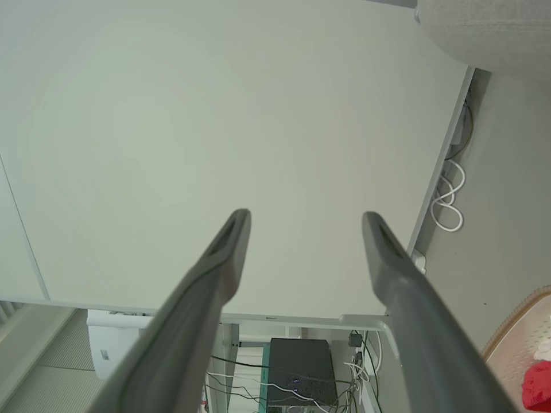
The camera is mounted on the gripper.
* **the surface at (423, 77) depth (from camera):** 630 millimetres.
* **front-most of the surface at (390, 70), the surface at (519, 331):** The surface at (519, 331).
* **measured depth of the surface at (417, 149):** 712 millimetres.
* **the surface at (523, 142) z distance from camera:** 528 millimetres.
